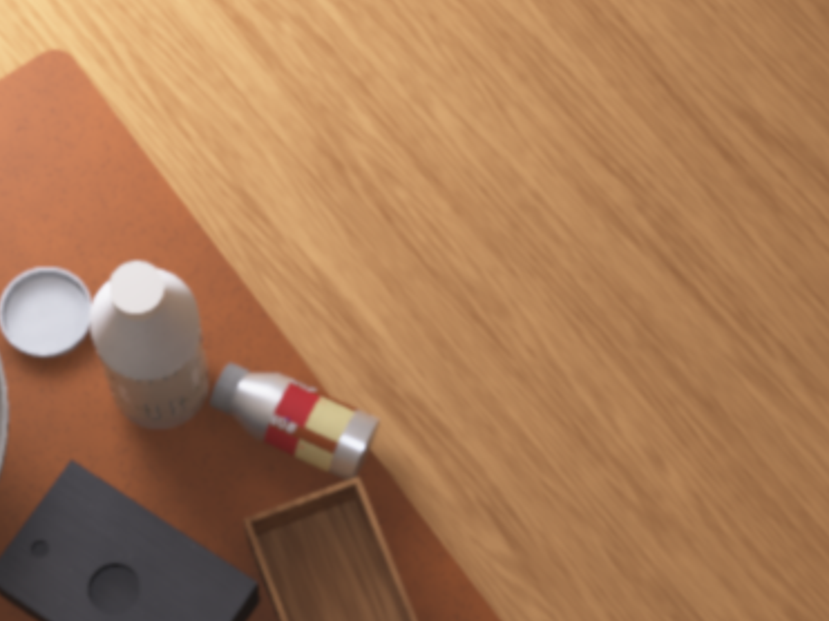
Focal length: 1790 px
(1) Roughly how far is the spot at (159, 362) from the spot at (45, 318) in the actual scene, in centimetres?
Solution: 16.2
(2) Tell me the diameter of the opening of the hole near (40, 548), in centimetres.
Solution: 1.0
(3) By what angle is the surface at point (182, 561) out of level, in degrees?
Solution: 0
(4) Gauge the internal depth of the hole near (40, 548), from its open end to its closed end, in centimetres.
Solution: 0.6
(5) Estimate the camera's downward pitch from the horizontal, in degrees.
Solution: 70
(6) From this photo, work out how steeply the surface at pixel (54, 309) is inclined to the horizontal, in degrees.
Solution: 0
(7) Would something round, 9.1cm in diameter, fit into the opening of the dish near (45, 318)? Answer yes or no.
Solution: No
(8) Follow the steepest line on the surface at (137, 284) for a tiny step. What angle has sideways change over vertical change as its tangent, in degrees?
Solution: 90
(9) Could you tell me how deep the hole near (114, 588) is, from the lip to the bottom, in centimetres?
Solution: 1.1
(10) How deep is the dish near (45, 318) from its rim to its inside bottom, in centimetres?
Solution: 1.0
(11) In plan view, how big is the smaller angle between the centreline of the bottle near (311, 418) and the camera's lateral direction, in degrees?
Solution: 24
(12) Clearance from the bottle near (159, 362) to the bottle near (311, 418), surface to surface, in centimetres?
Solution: 0.8
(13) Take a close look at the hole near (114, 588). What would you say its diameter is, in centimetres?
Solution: 3.0
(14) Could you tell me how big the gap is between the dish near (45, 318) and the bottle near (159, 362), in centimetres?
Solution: 2.5
